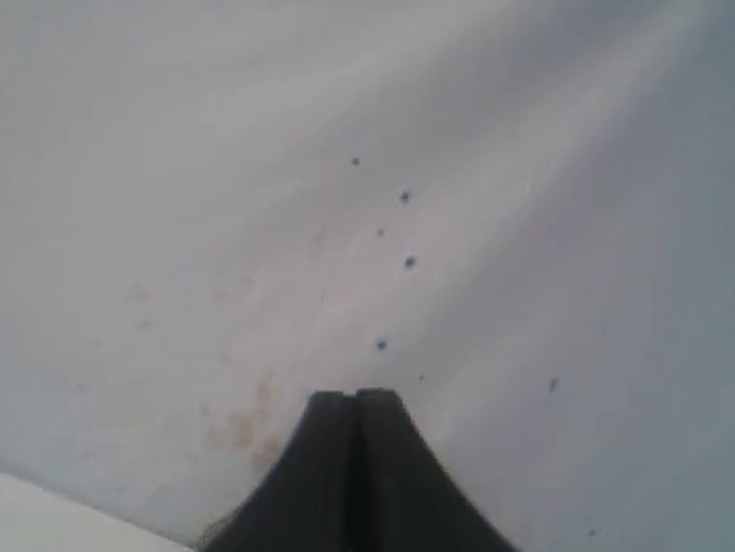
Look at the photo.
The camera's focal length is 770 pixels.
the surface at <566, 181> range from camera ... 72.7 cm
the surface at <193, 226> range from camera ... 70.8 cm
the surface at <469, 43> range from camera ... 70.7 cm
the surface at <669, 366> range from camera ... 75.5 cm
the surface at <696, 516> range from camera ... 77.2 cm
the surface at <528, 392> range from camera ... 74.8 cm
the surface at <641, 486> depth ... 76.5 cm
